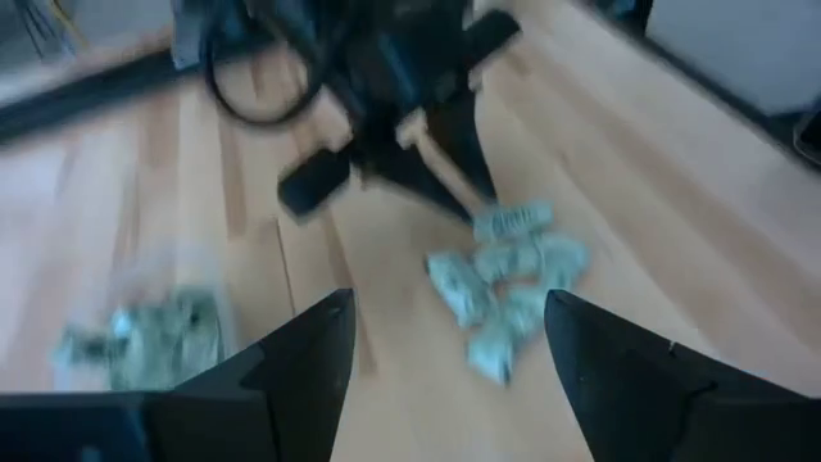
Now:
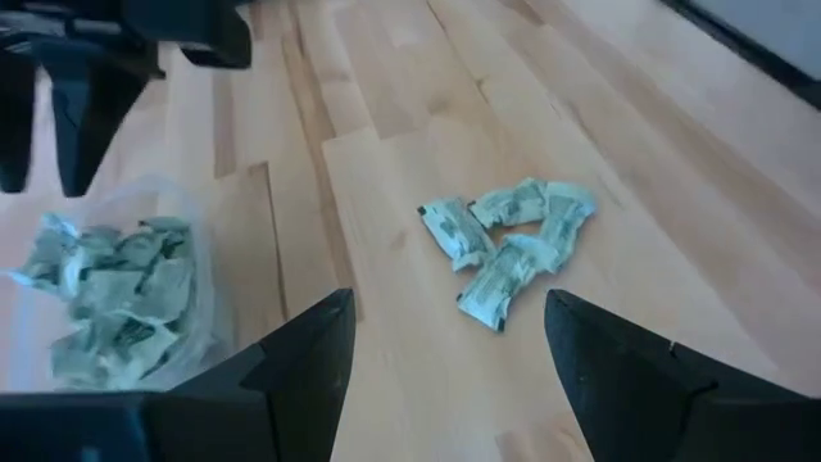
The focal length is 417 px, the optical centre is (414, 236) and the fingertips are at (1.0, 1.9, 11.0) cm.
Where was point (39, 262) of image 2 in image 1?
[76, 338]
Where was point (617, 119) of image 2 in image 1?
[605, 168]
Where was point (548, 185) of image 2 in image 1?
[543, 237]
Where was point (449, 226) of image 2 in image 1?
[454, 282]
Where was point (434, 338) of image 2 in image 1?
[445, 390]
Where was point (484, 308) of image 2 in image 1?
[491, 359]
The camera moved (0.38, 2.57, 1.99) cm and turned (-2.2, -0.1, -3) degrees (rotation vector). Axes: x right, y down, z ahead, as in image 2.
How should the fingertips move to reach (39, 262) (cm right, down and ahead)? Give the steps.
Same point in image 1: (76, 338)
Lens distortion: small
Without the rotation = (76, 338) rotated by (2.2, 0.1, 3) degrees = (75, 303)
Parallax in y = 303 − 262 = 41 px
Pixels from centre = 303 − 236 = 67 px
Depth = (focal length × move down − pixels from centre × move ahead) / parallax = (417 × 2.57 − 67 × 1.99) / 41 = (1071.69 − 133.33) / 41 = 938.36 / 41 = 22.9 cm
Right of the camera ≈ -20.9 cm
Down from the camera ≈ 1.4 cm
Offset = (right, down, depth) − fingertips = (-20.9, 1.4, 22.9) − (1.0, 1.9, 11.0) = (-21.9, -0.5, 11.9) cm
Between the fingers? no
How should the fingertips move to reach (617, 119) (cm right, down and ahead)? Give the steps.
Same point in image 1: (605, 168)
Lens distortion: small
Without the rotation = (605, 168) rotated by (2.2, 0.1, 3) degrees = (611, 162)
Parallax in y = 162 − 119 = 43 px
Pixels from centre = 162 − 236 = -74 px
Depth = (focal length × move down − pixels from centre × move ahead) / parallax = (417 × 2.57 − (-74) × 1.99) / 43 = (1071.69 − (-147.26)) / 43 = 1218.95 / 43 = 28.3 cm
Right of the camera ≈ 14.0 cm
Down from the camera ≈ -8.0 cm
Offset = (right, down, depth) − fingertips = (14.0, -8.0, 28.3) − (1.0, 1.9, 11.0) = (13.0, -9.9, 17.3) cm
Between the fingers? no
